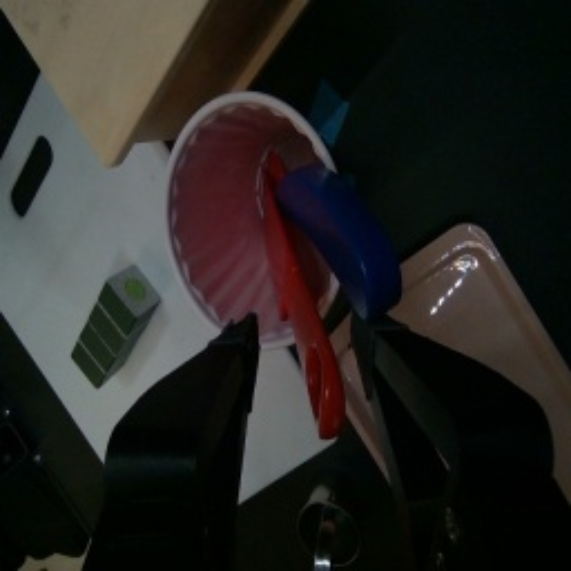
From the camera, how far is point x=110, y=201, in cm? Looks like 33.8 centimeters.
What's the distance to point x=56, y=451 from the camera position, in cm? Depth: 45.5 centimeters.
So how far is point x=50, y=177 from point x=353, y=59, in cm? 31.0 centimeters or so.
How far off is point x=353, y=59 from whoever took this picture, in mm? 250 millimeters.
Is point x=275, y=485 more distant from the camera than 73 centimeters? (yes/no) No.
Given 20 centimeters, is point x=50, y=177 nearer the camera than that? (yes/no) No.
